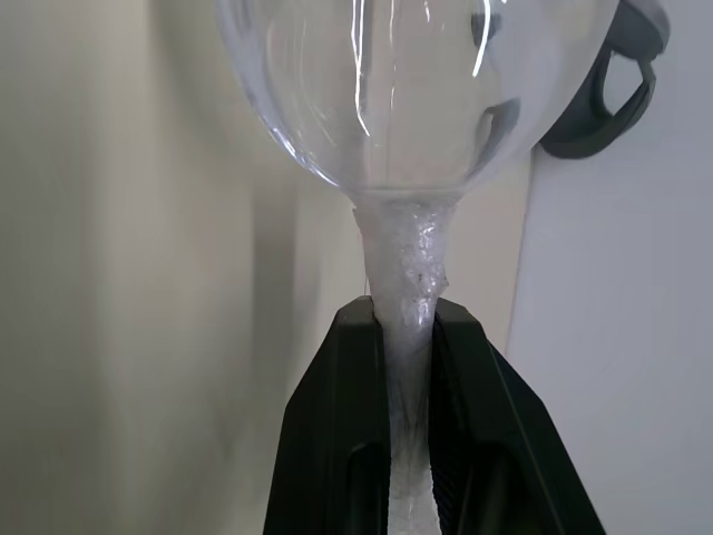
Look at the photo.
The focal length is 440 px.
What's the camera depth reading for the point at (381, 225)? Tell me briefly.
Maybe 7.6 centimeters.

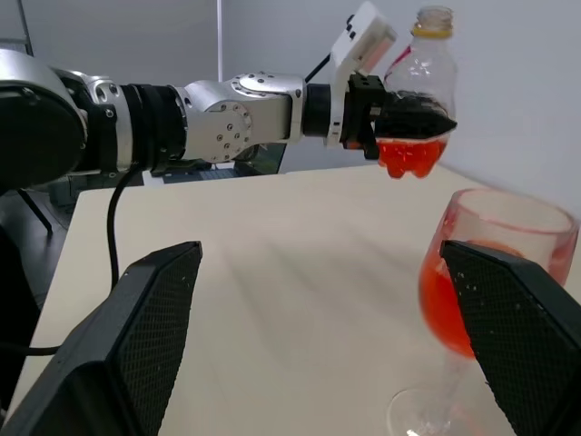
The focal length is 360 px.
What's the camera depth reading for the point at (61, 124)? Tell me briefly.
Maybe 20.6 centimeters.

